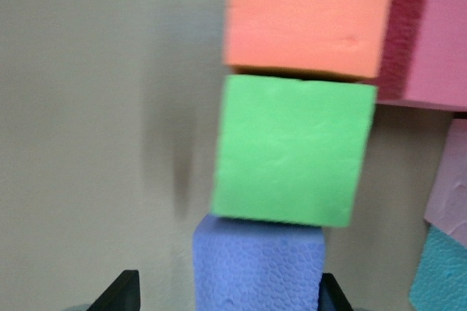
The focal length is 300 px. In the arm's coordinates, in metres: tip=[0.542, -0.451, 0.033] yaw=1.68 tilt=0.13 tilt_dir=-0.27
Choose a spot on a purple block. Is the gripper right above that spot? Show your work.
Purple block: at (257, 284)
Going straight down, the gripper lands at: (229, 289)
Error right in the picture ≈ 0.016 m
Error up in the picture ≈ 0.020 m
Picture right, in the arm's axes = (cos(yaw), sin(yaw)) = (cos(1.68), sin(1.68)) = (-0.109, 0.994)
Picture up, in the arm's axes = (-sin(yaw), cos(yaw)) = (-0.994, -0.109)
Move = error right * picture right + error up * picture up = 0.016 * (-0.109, 0.994) + 0.020 * (-0.994, -0.109) = (-0.022, 0.014) m
Goal = tip + move = (0.542, -0.451) + (-0.022, 0.014) = (0.520, -0.437) m
Length of the move = sqrt((-0.022)^2 + 0.014^2) = 0.026 m
Lined up (within 0.02 m)? 0.026 >= 0.02, so no
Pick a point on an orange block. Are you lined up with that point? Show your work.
Orange block: at (308, 27)
Going straight down, the gripper lands at: (229, 289)
Error right in the picture ≈ 0.037 m
Error up in the picture ≈ 0.125 m
Picture right, in the arm's axes = (cos(yaw), sin(yaw)) = (cos(1.68), sin(1.68)) = (-0.109, 0.994)
Picture up, in the arm's axes = (-sin(yaw), cos(yaw)) = (-0.994, -0.109)
Move = error right * picture right + error up * picture up = 0.037 * (-0.109, 0.994) + 0.125 * (-0.994, -0.109) = (-0.128, 0.023) m
Goal = tip + move = (0.542, -0.451) + (-0.128, 0.023) = (0.414, -0.428) m
Length of the move = sqrt((-0.128)^2 + 0.023^2) = 0.130 m
Lined up (within 0.02 m)? 0.130 >= 0.02, so no
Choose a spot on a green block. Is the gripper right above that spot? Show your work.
Green block: at (292, 148)
Going straight down, the gripper lands at: (229, 289)
Error right in the picture ≈ 0.032 m
Error up in the picture ≈ 0.079 m
Picture right, in the arm's axes = (cos(yaw), sin(yaw)) = (cos(1.68), sin(1.68)) = (-0.109, 0.994)
Picture up, in the arm's axes = (-sin(yaw), cos(yaw)) = (-0.994, -0.109)
Move = error right * picture right + error up * picture up = 0.032 * (-0.109, 0.994) + 0.079 * (-0.994, -0.109) = (-0.082, 0.023) m
Goal = tip + move = (0.542, -0.451) + (-0.082, 0.023) = (0.460, -0.428) m
Length of the move = sqrt((-0.082)^2 + 0.023^2) = 0.085 m
Lined up (within 0.02 m)? 0.085 >= 0.02, so no
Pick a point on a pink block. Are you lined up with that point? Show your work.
Pink block: at (464, 187)
Going straight down, the gripper lands at: (229, 289)
Error right in the picture ≈ 0.126 m
Error up in the picture ≈ 0.054 m
Picture right, in the arm's axes = (cos(yaw), sin(yaw)) = (cos(1.68), sin(1.68)) = (-0.109, 0.994)
Picture up, in the arm's axes = (-sin(yaw), cos(yaw)) = (-0.994, -0.109)
Move = error right * picture right + error up * picture up = 0.126 * (-0.109, 0.994) + 0.054 * (-0.994, -0.109) = (-0.067, 0.119) m
Goal = tip + move = (0.542, -0.451) + (-0.067, 0.119) = (0.475, -0.332) m
Length of the move = sqrt((-0.067)^2 + 0.119^2) = 0.137 m
Lined up (within 0.02 m)? 0.137 >= 0.02, so no
